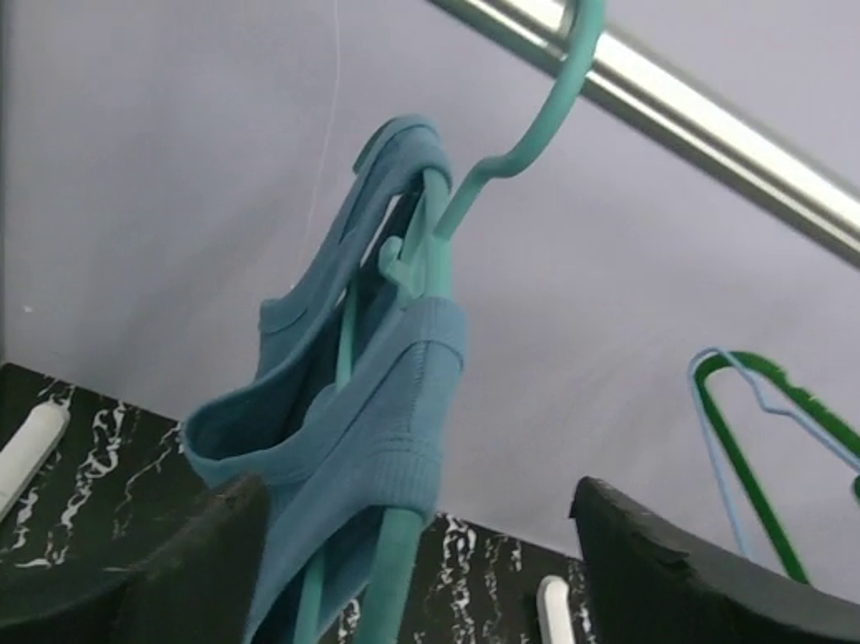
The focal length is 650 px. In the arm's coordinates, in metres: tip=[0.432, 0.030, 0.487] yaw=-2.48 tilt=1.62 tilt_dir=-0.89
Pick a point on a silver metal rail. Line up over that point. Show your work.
Silver metal rail: at (762, 156)
Going straight down, the gripper lands at: (391, 526)
Error right in the picture ≈ 0.080 m
Error up in the picture ≈ 0.105 m
Picture right, in the arm's axes = (cos(yaw), sin(yaw)) = (cos(-2.48), sin(-2.48)) = (-0.789, -0.614)
Picture up, in the arm's axes = (-sin(yaw), cos(yaw)) = (0.614, -0.789)
Move = error right × picture right + error up × picture up = 0.080 × (-0.789, -0.614) + 0.105 × (0.614, -0.789) = (0.001, -0.132) m
New position = tip + move = (0.432, 0.030) + (0.001, -0.132) = (0.433, -0.102) m
Length of the move = √(0.001² + (-0.132)²) = 0.132 m
Lined up before moving (within 0.02 m)? 0.132 ≥ 0.02, so no
